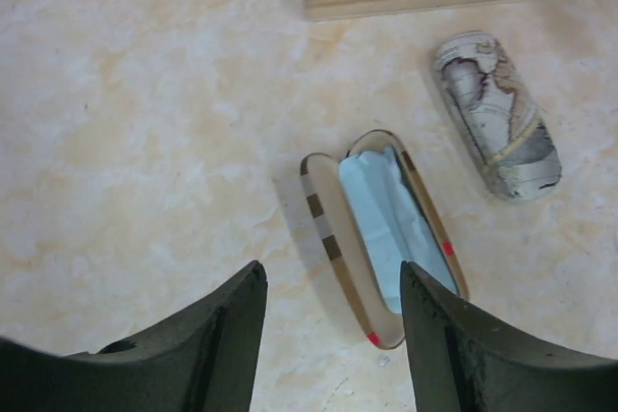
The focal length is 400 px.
The map-patterned case @ [494, 111] has a depth from the camera of 32.2 centimetres.
Taken left-right from the claw, the map-patterned case @ [494, 111] is located 13.0 centimetres right.
Along the gripper's pointing direction, the light blue cloth @ [397, 235] lies ahead of the fingertips by 11.7 centimetres.
In the photo, the light blue cloth @ [397, 235] is found to the right of the gripper.
